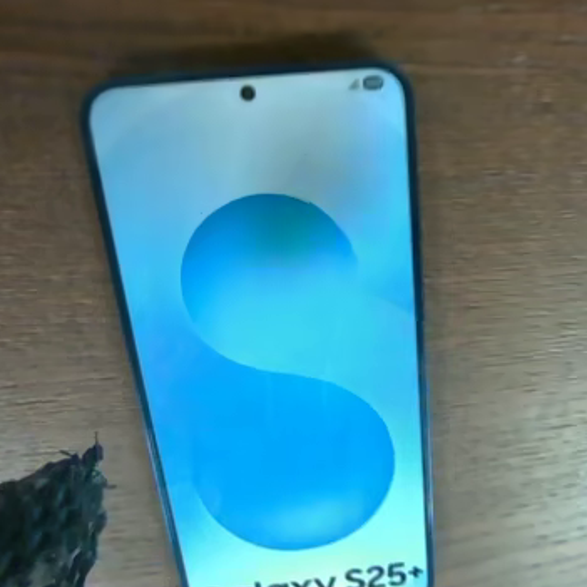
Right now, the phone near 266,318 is 57 millimetres from the gripper tips.
